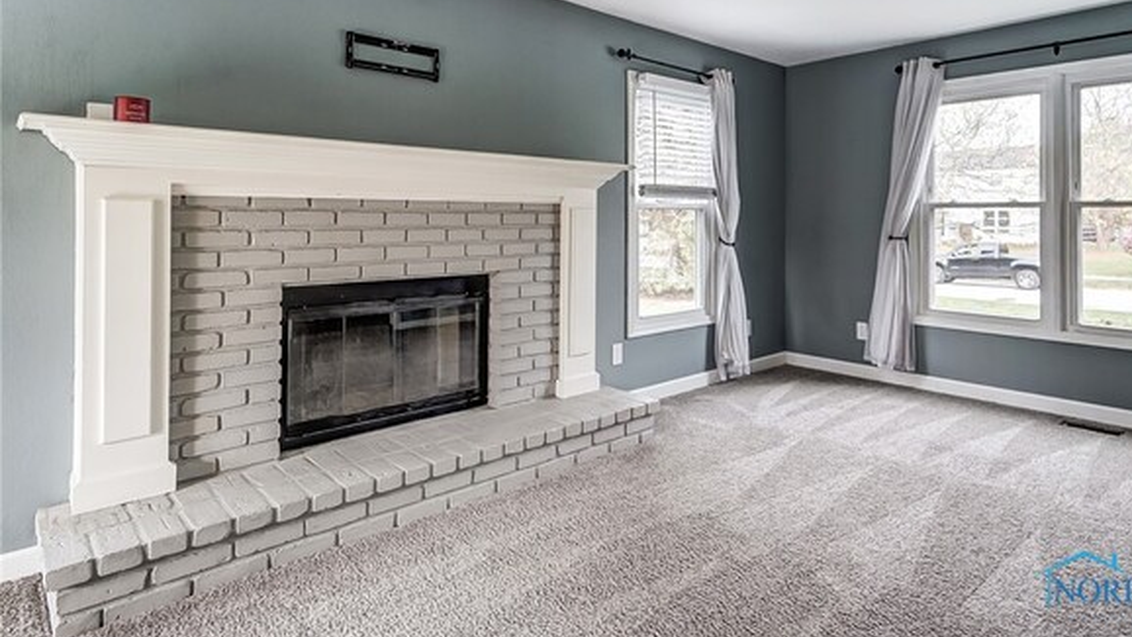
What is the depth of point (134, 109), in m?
2.22
